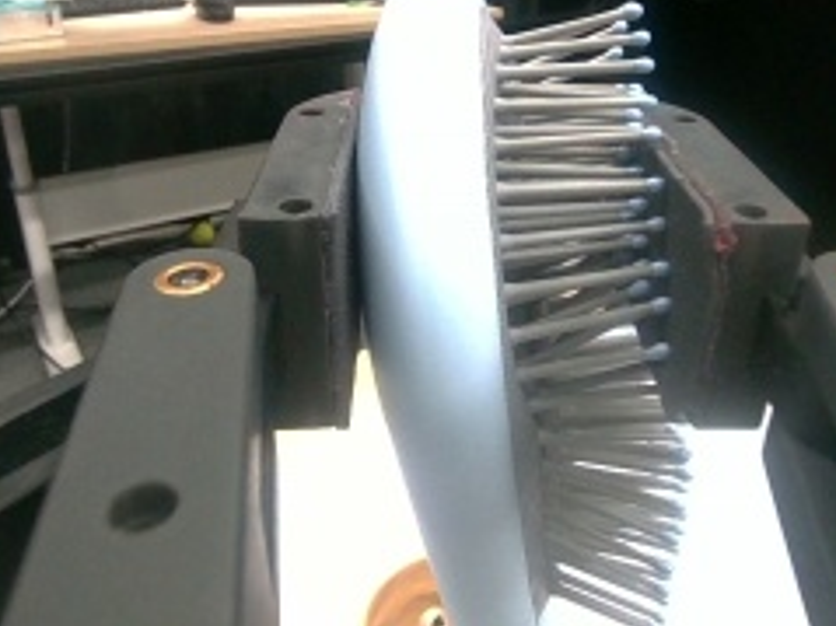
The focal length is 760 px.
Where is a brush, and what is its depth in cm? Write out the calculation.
Position in the image: (515, 306)
Edges: (364, 311), (660, 287)
Size in pixels = √((660 − 364)² + (311 − 287)²) = 297 px
Physical size ≈ 3.8 cm
Distance = focal length × physical size / size in pixels = 760 × 3.8 / 297 = 9.7 cm
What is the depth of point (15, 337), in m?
1.681
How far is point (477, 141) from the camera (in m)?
0.095
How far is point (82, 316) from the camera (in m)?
1.787
